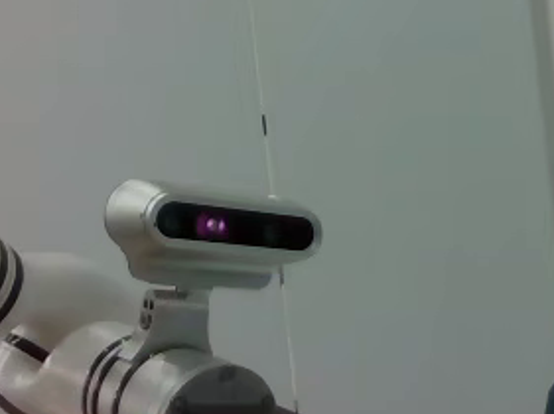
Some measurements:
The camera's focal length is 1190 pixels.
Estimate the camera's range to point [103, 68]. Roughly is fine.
The depth is 1.4 m.
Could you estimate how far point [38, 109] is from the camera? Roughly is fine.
The depth is 1.4 m.
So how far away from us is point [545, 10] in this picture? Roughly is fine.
1.3 m from the camera.
